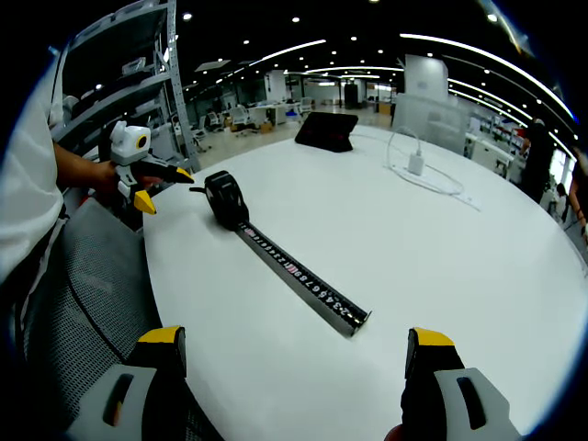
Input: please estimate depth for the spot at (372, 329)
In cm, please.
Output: I'd say 15.9 centimeters.
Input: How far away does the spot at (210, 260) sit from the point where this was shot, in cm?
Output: The depth is 24.1 centimeters.
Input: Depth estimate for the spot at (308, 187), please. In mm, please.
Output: It's roughly 363 millimeters from the lens.
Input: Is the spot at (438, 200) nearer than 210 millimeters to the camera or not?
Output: Nope.
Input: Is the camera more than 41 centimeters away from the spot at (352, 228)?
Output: Nope.
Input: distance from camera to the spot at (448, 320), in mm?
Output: It's 147 millimeters away.
